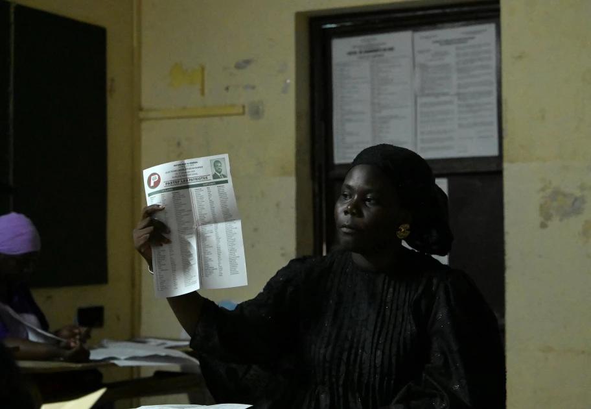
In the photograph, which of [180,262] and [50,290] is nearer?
[180,262]

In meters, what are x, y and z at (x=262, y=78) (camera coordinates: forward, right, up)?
(4.23, -0.17, 0.63)

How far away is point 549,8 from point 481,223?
3.39 ft

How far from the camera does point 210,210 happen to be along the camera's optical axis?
79.6 inches

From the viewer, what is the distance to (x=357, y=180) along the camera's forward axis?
81.5 inches

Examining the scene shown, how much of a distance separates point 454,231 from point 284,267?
6.35ft

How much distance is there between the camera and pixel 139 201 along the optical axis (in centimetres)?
454

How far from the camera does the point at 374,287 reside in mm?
2104

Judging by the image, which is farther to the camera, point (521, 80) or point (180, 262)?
point (521, 80)

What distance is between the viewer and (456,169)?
13.2ft

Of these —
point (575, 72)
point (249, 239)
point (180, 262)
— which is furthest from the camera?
point (249, 239)

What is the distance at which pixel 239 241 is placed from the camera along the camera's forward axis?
79.4 inches

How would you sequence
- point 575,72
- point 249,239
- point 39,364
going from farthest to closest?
point 249,239 > point 575,72 > point 39,364

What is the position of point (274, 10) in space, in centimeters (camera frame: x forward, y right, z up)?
(421, -11, 98)

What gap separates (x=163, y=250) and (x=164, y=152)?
2498 mm

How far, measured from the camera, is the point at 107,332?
438cm

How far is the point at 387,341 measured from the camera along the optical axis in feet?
6.58

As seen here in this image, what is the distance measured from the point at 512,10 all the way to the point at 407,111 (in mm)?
707

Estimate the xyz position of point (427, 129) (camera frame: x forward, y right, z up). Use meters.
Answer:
(4.08, 0.64, 0.37)

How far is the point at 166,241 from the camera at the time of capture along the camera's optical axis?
2.05 metres

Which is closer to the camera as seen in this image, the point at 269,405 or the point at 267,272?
the point at 269,405

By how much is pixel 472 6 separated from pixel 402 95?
533mm

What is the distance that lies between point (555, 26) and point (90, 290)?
2559mm
